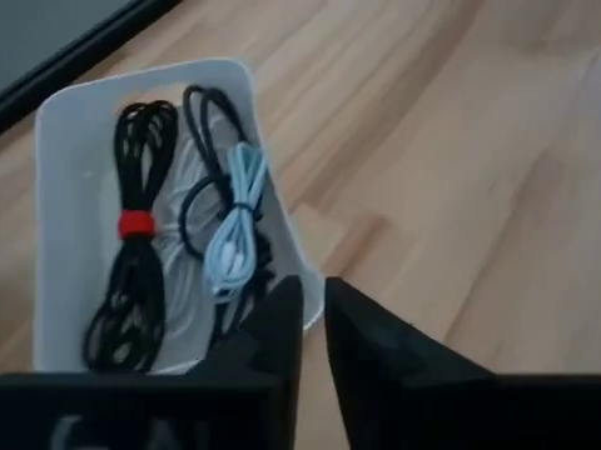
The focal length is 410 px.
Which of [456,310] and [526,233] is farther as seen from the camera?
[526,233]

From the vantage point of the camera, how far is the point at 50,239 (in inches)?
8.31

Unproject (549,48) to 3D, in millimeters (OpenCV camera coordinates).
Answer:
(246, -175, 411)

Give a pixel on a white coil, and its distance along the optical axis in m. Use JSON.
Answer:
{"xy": [234, 231], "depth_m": 0.232}

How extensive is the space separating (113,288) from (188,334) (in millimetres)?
51

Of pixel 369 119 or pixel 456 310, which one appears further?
pixel 369 119

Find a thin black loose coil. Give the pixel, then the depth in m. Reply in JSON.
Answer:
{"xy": [205, 149], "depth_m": 0.258}

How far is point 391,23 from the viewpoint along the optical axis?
0.426m

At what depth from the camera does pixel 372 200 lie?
0.319m

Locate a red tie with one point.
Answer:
(135,224)

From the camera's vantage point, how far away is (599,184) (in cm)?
33.3

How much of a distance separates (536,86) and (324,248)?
26.3cm

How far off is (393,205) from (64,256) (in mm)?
228

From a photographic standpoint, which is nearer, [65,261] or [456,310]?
[65,261]

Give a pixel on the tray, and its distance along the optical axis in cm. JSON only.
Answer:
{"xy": [53, 119], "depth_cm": 25.1}

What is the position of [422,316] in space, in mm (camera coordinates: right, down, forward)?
(82, 62, 276)

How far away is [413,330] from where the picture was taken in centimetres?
7.5

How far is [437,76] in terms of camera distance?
1.275 ft

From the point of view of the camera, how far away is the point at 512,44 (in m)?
0.414

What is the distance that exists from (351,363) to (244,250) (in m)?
0.157

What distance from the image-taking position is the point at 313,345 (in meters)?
0.263
